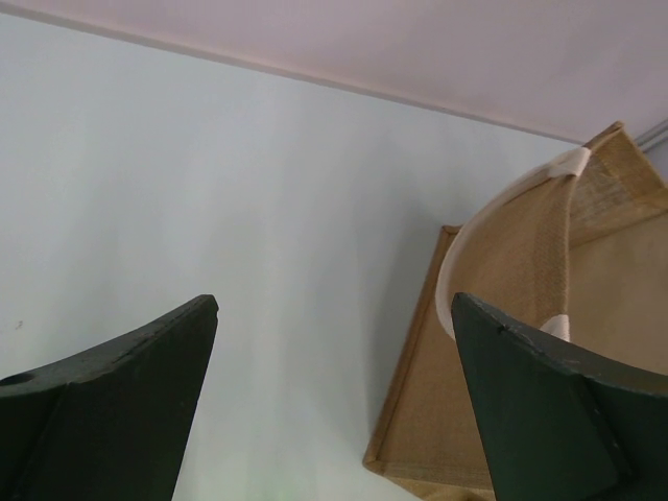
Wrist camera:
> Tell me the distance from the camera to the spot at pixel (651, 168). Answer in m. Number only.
0.375
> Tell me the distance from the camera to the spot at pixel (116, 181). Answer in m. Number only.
0.447
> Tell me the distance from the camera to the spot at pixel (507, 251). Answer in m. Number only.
0.342
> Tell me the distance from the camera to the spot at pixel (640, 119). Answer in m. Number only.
0.801
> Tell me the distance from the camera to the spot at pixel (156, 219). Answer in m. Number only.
0.446
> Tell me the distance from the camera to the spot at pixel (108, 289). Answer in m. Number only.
0.401
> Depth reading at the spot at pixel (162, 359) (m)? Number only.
0.106
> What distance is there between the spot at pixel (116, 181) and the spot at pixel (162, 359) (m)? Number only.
0.409
